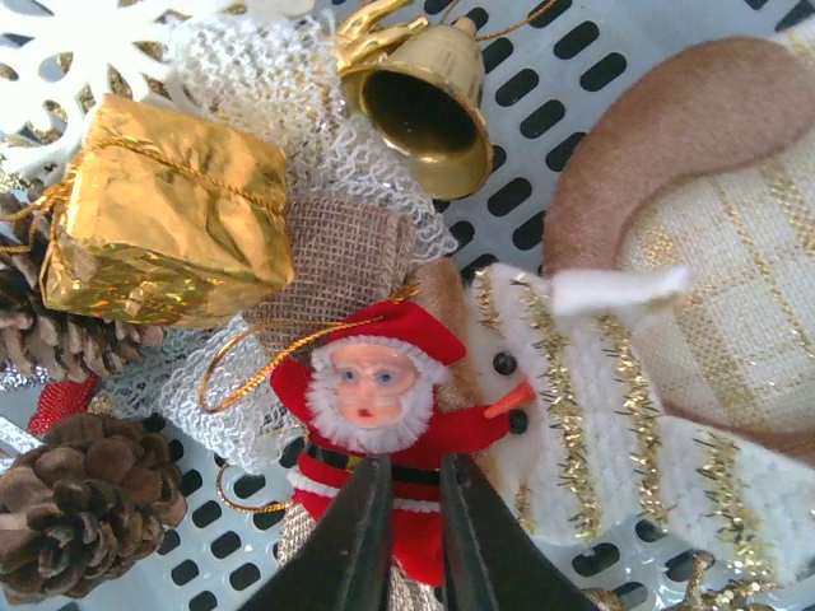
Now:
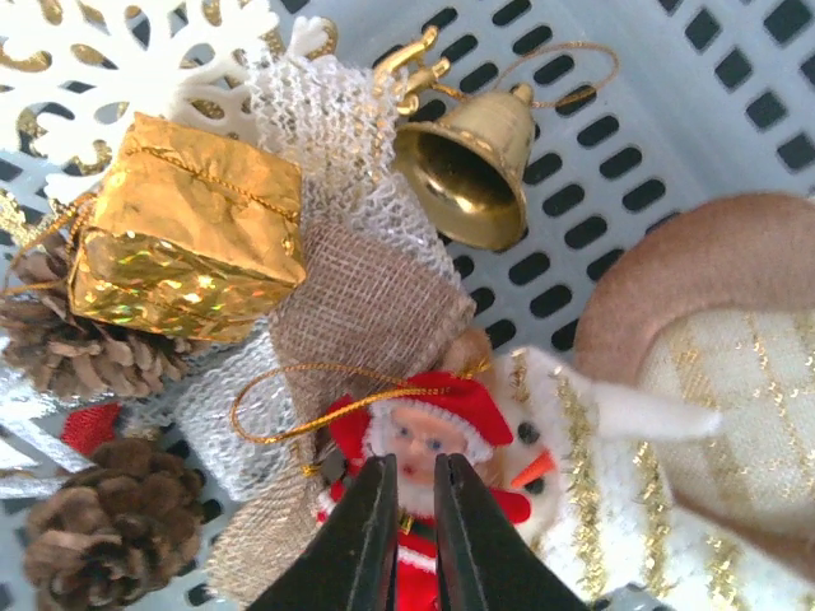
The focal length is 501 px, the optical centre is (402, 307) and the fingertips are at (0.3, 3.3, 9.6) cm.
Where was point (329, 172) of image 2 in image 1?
[283, 129]
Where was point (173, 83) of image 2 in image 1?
[116, 24]
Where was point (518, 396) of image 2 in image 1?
[488, 320]
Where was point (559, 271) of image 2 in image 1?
[542, 196]
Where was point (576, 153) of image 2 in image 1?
[553, 66]
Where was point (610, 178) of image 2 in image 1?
[593, 90]
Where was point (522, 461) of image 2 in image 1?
[499, 392]
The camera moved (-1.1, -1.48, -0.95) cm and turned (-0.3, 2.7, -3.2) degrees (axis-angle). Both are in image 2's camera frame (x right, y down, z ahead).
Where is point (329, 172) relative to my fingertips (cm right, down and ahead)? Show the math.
Same point in image 1: (283, 129)
Lens distortion: small
Corrected for the turn = (283, 129) rotated by (0.3, -2.7, 3.2) degrees = (268, 117)
Disparity in x = 268 - 329 = -61 px
Pixels from centre = 268 - 402 = -134 px
Depth = (focal length * move right - pixels from centre * move ahead) / disparity = (501 * (-1.1) - (-134) * (-0.95)) / (-61) = (-551.1 - 127.3) / (-61) = -678.4 / (-61) = 11.1 cm
Right of the camera = (x - centre x) * depth / focal length = (329 - 402) * 11.1 / 501 = -1.6 cm
Down from the camera = (y - centre y) * depth / focal length = (172 - 307) * 11.1 / 501 = -3.0 cm
From the fingertips = (right, down, depth) - fingertips = (-1.6, -3.0, 11.1) - (0.3, 3.3, 9.6) = (-1.9, -6.3, 1.5) cm
Would closing now pinch that exact spot? no
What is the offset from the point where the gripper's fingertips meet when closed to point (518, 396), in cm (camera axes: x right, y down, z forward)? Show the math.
Same point in image 1: (488, 320)
Lens distortion: small
Corrected for the turn = (488, 320) rotated by (0.3, -2.7, 3.2) degrees = (463, 321)
Disparity in y = 321 - 396 = -75 px
Pixels from centre = 321 - 307 = 14 px
Depth = (focal length * move down - pixels from centre * move ahead) / disparity = (501 * (-1.48) - 14 * (-0.95)) / (-75) = (-741.48 - (-13.3)) / (-75) = -728.18 / (-75) = 9.7 cm
Right of the camera = (x - centre x) * depth / focal length = (518 - 402) * 9.7 / 501 = 2.2 cm
Down from the camera = (y - centre y) * depth / focal length = (396 - 307) * 9.7 / 501 = 1.7 cm
From the fingertips = (right, down, depth) - fingertips = (2.2, 1.7, 9.7) - (0.3, 3.3, 9.6) = (1.9, -1.6, 0.1) cm
Would closing now pinch that exact spot? maybe
